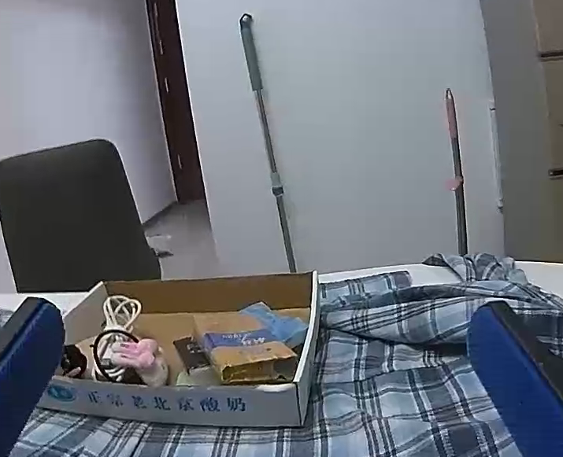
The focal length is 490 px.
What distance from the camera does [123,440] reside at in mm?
322

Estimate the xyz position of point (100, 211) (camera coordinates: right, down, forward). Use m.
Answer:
(-0.471, -0.037, 1.203)

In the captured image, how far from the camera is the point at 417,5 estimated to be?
131.1cm

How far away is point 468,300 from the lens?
37.5 centimetres

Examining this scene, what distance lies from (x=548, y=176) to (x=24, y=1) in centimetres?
279.5

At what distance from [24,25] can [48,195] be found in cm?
186.8

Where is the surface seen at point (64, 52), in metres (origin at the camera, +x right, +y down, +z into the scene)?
(-1.417, -1.116, 2.768)

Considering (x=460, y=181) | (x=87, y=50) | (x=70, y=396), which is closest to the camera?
(x=70, y=396)

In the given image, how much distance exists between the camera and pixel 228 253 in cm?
165.0

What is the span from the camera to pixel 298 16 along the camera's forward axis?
1.384 metres

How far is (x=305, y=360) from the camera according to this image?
1.120ft

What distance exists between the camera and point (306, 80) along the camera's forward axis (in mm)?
1438

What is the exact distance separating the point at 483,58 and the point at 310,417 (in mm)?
1324

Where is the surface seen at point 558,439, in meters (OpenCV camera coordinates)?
(0.049, 0.039, 0.071)

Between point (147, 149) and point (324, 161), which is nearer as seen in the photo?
point (324, 161)

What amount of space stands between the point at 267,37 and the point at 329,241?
2.243 feet

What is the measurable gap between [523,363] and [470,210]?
1495mm

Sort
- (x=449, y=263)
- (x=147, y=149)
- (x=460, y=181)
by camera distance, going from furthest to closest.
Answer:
(x=147, y=149) > (x=460, y=181) > (x=449, y=263)

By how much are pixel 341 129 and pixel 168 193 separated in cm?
312.4

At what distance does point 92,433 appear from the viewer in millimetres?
329

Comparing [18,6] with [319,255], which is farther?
[18,6]

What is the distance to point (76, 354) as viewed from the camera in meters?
0.380

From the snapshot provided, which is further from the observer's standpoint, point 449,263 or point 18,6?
point 18,6
